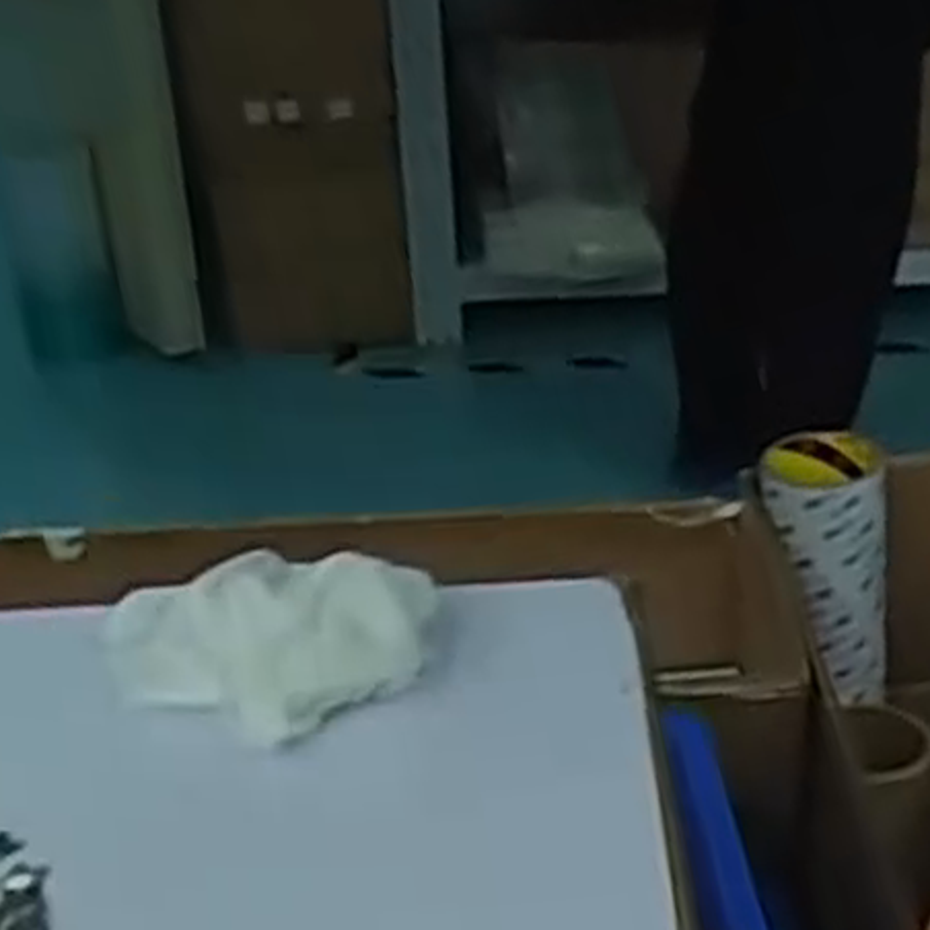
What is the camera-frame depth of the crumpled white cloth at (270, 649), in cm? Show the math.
Edge pixels: (121, 696), (436, 585)
Actual size across the view ≈ 7.3 cm
Size in the image = sqrt((436 - 121)^2 + (696 - 585)^2) = 334 px
Focal length ≈ 1610 px
Distance from the camera = focal length * actual size / size in the image = 1610 * 7.3 / 334 = 35.2 cm
